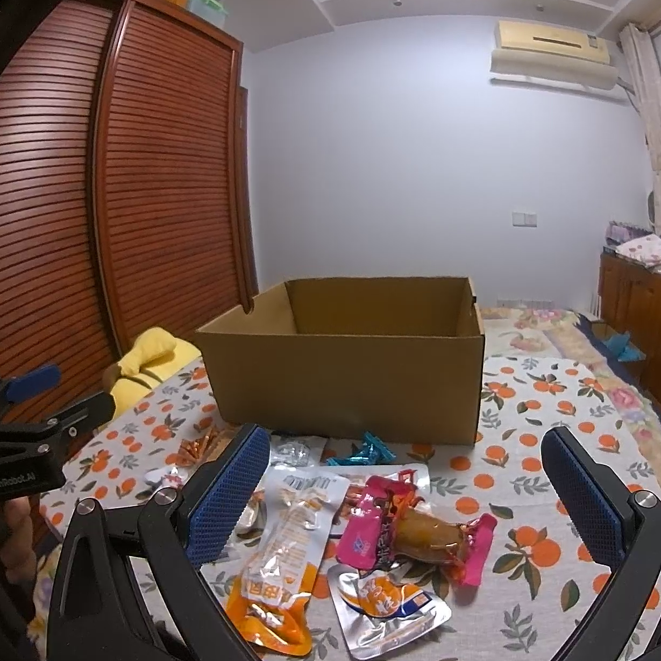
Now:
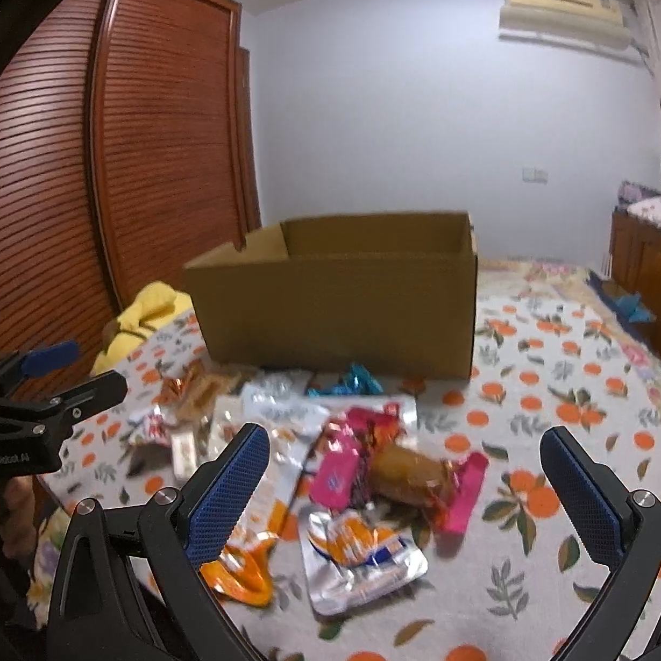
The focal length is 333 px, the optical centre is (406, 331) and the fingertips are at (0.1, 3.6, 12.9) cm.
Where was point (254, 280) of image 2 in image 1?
[268, 351]
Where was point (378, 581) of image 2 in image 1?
[409, 629]
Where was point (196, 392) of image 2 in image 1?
[213, 455]
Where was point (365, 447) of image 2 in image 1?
[386, 513]
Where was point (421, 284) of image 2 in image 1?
[431, 362]
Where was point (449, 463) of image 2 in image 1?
[463, 526]
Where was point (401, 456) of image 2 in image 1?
[421, 521]
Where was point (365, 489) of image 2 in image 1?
[390, 552]
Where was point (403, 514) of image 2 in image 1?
[423, 571]
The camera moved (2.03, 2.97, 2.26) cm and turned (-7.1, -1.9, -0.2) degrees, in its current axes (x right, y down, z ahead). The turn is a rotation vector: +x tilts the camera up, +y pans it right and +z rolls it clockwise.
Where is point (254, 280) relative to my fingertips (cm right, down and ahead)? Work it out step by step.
Same point in image 1: (268, 351)
Lens distortion: too large to triangulate
Estimated depth ≈ 28.6 cm
Right of the camera ≈ -14.2 cm
Down from the camera ≈ -4.8 cm
From the fingertips = (right, down, depth) - fingertips = (-14.2, -4.8, 28.6) - (0.1, 3.6, 12.9) = (-14.3, -8.4, 15.7) cm
Between the fingers? no
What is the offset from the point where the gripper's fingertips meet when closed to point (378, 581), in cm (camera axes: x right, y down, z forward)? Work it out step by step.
Same point in image 1: (409, 629)
Lens distortion: too large to triangulate
Estimated depth ≈ 13.8 cm
Right of the camera ≈ -1.4 cm
Down from the camera ≈ 13.1 cm
From the fingertips = (right, down, depth) - fingertips = (-1.4, 13.1, 13.8) - (0.1, 3.6, 12.9) = (-1.5, 9.5, 0.9) cm
Between the fingers? no
